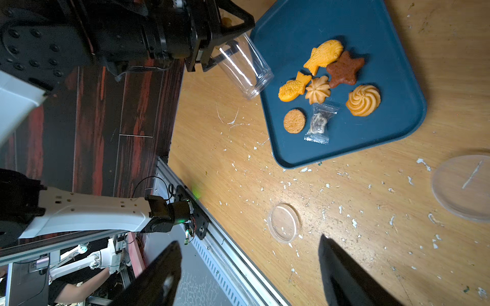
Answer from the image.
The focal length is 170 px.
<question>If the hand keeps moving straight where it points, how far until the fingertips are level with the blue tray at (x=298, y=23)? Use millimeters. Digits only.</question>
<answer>323</answer>
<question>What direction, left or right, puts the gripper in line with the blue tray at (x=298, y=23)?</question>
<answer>right</answer>
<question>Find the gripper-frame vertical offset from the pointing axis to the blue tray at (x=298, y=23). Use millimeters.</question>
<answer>up 144</answer>
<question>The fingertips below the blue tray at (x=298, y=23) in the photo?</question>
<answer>yes</answer>
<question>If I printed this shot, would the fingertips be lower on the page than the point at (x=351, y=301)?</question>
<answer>no</answer>
